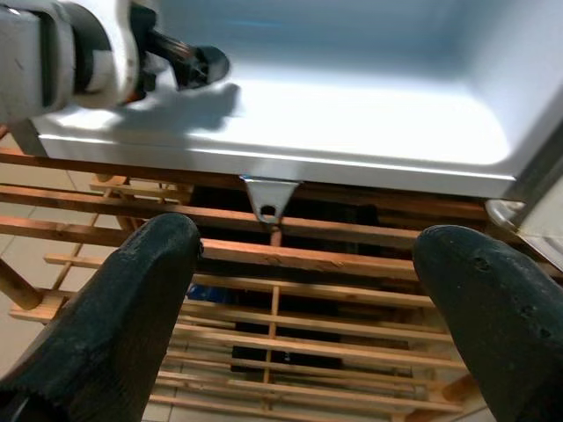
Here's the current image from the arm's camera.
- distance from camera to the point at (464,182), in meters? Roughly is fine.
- 0.26 meters.
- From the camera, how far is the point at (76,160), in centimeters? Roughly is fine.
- 29 centimeters.
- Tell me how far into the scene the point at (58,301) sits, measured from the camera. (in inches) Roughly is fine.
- 16 inches.
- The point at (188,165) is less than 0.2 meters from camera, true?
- No.
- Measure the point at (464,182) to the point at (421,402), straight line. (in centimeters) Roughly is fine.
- 44 centimeters.
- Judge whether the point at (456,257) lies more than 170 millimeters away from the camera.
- No.
